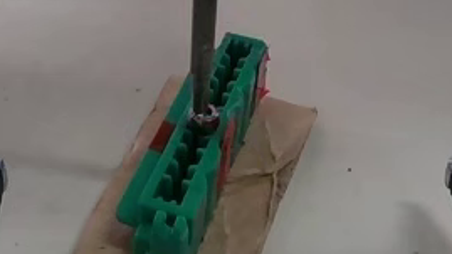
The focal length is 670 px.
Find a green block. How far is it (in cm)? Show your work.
Location: (170, 195)
Edges: (154, 143), (226, 172)
Apparent size = sqrt((226 - 154)^2 + (172 - 143)^2) = 78 px
Real size: about 1.2 cm
Depth = focal length * real size / apparent size = 670 * 1.2 / 78 = 10.3 cm
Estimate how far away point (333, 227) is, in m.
0.105
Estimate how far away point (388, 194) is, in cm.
11.0
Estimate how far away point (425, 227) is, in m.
0.106
